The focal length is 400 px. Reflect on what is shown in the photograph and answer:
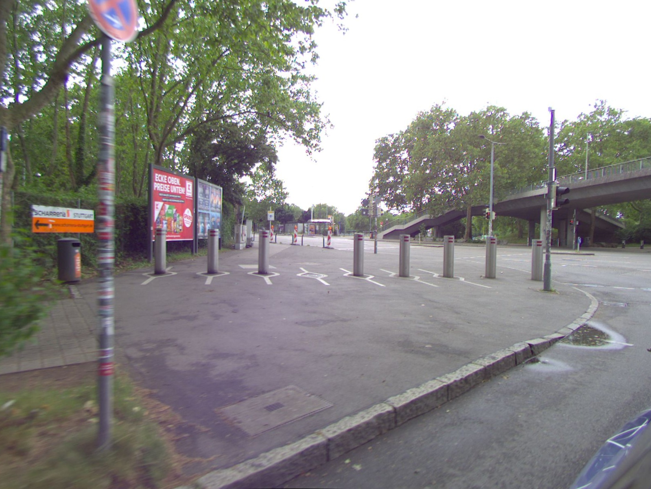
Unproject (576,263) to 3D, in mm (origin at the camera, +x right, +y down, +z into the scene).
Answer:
(11548, 841, 19667)

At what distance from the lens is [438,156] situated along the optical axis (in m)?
52.8

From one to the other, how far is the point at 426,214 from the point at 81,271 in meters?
49.3

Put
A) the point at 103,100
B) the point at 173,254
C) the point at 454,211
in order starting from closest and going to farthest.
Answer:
the point at 103,100, the point at 173,254, the point at 454,211

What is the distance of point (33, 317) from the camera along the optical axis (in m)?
5.83

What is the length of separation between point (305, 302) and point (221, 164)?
23.3 m

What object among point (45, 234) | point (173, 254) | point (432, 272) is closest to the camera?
point (45, 234)

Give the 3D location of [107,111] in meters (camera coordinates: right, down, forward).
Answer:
(-1.26, -0.74, 2.23)

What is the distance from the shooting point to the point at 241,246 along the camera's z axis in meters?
24.3

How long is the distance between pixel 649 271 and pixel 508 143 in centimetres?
3133

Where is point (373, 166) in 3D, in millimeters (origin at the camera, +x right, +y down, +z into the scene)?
(7974, -12611, 68457)

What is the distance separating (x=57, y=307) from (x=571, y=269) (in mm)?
17701

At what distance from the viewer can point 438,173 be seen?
53.2 m

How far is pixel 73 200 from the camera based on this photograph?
463 inches

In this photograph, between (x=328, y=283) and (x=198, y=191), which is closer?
(x=328, y=283)

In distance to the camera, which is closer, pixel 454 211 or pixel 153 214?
pixel 153 214

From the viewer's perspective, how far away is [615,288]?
12238 mm

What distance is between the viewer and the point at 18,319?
576 centimetres

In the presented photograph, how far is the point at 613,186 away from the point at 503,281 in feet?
104

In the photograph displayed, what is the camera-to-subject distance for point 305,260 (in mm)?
17113

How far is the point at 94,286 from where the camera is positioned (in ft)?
28.5

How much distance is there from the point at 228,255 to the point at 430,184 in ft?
118
